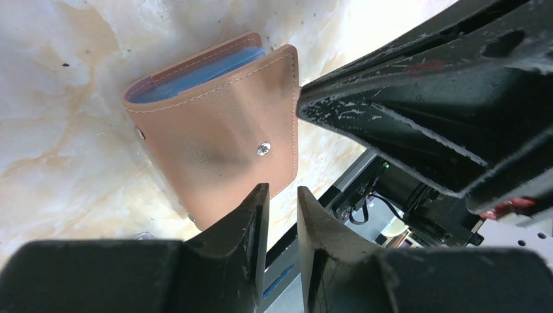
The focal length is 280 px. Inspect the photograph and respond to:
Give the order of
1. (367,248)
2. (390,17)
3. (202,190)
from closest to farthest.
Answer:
(367,248) → (202,190) → (390,17)

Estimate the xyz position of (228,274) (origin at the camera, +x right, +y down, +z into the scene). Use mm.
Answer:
(-12, 27, 64)

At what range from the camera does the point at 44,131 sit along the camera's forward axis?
104mm

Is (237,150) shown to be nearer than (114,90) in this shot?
No

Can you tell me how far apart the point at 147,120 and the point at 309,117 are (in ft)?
0.23

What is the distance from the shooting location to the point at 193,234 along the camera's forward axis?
0.20m

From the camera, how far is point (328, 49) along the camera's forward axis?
7.67 inches

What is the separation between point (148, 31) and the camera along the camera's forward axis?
10.9 cm

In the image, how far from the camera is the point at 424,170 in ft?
0.40

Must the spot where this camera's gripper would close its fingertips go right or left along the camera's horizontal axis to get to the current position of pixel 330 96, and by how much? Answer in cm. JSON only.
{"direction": "right", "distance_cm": 2.1}

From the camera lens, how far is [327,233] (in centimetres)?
8.4

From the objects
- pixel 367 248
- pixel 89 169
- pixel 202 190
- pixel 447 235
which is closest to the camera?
pixel 367 248

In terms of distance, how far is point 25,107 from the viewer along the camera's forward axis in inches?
3.77

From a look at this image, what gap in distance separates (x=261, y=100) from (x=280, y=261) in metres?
0.29

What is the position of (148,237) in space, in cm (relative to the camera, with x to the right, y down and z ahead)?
(-8.2, 5.0, 17.3)

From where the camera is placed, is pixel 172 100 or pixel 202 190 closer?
pixel 172 100

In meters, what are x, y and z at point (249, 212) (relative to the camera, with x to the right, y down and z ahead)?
(-0.012, 0.020, 0.103)

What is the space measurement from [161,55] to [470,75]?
0.12m

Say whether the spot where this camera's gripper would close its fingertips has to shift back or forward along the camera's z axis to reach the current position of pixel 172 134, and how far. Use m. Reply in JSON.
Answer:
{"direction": "back", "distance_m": 0.032}

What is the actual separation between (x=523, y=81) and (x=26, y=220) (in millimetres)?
192

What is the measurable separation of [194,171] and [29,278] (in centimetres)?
10.7

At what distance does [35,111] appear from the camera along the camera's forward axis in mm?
99

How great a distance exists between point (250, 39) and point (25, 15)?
0.09m

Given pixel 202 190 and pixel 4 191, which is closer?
pixel 4 191

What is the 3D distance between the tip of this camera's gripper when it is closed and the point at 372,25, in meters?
0.15

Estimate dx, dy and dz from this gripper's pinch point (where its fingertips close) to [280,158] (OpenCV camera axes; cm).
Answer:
(0.0, -1.8, 2.3)

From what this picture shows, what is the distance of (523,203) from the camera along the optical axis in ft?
0.32
